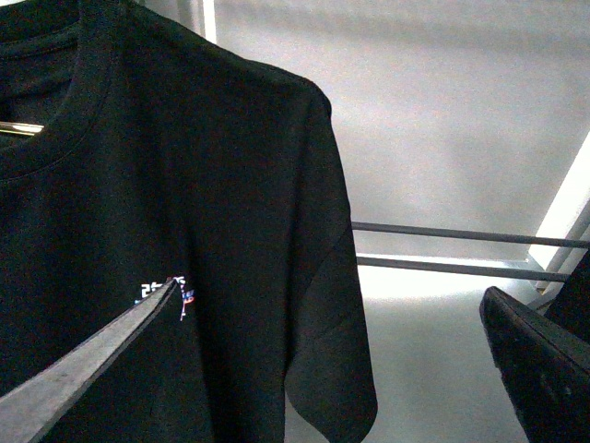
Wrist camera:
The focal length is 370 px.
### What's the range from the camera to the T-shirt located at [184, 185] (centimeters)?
Estimated at 25.5 centimeters.

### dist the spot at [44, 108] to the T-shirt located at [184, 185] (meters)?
Roughly 0.104 meters in a straight line.

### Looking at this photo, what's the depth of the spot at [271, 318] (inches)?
Close to 12.1 inches.

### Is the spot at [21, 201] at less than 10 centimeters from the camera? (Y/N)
N

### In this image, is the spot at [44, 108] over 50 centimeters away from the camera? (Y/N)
N

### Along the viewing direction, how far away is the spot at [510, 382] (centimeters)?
8.8 centimeters, roughly.

